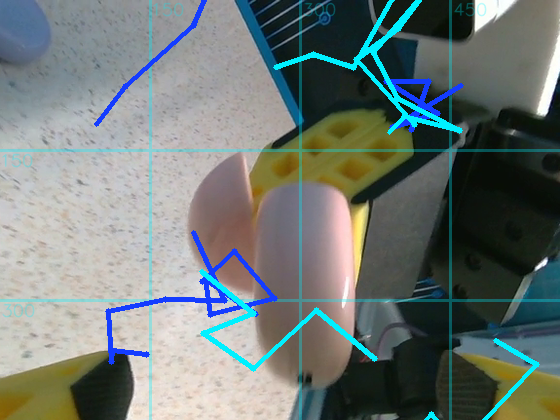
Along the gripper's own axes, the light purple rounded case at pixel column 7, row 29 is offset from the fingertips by 160 mm left, 79 mm up and 173 mm forward.
